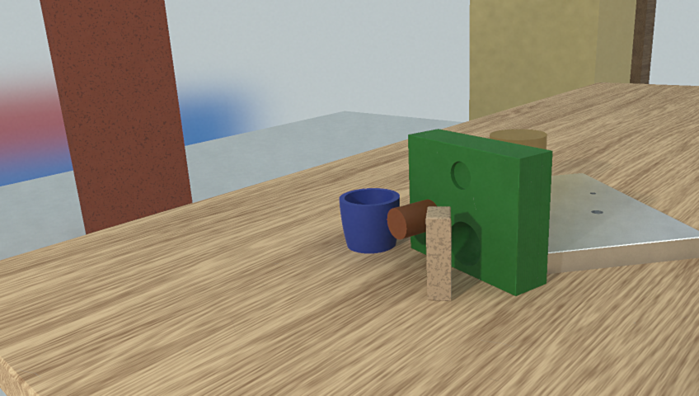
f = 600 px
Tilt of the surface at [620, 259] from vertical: 0 degrees
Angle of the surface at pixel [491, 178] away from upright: 0 degrees
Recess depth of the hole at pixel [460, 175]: 0.3 centimetres
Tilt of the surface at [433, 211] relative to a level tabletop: 0 degrees
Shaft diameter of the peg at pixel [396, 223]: 2.5 centimetres
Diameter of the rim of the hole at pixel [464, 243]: 3.5 centimetres
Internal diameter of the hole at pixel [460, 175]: 2.1 centimetres
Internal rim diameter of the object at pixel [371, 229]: 4.3 centimetres
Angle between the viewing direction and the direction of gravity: 73 degrees
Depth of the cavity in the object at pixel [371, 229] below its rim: 3.8 centimetres
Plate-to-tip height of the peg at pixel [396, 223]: 3.3 centimetres
